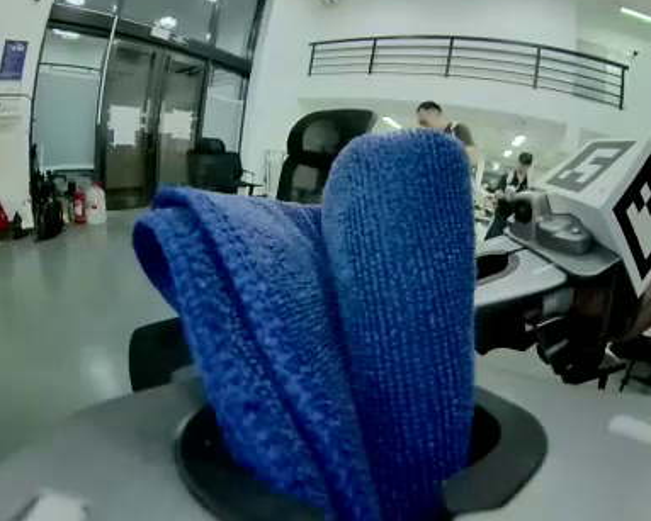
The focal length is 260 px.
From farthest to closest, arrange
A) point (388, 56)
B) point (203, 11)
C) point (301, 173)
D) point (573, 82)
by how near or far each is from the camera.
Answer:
point (388, 56) → point (203, 11) → point (573, 82) → point (301, 173)

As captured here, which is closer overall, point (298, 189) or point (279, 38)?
point (298, 189)

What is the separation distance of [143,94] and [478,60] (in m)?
5.218

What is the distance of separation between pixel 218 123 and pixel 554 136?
594.6cm

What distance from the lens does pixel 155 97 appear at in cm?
301.6

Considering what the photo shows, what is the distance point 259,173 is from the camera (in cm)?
494.1

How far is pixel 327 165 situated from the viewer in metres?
0.713

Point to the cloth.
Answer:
[352, 328]

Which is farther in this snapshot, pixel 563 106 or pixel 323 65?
pixel 323 65

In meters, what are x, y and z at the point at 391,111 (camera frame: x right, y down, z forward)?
(1.252, -2.910, 4.365)

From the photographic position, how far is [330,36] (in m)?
4.187

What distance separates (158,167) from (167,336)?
394.2 centimetres

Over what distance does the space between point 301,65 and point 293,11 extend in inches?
45.14

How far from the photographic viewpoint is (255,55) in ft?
12.712

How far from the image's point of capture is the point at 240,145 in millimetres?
4655

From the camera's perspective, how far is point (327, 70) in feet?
14.734

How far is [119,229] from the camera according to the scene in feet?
8.722

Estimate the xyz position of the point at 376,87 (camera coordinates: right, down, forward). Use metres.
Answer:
(0.892, -3.210, 4.047)
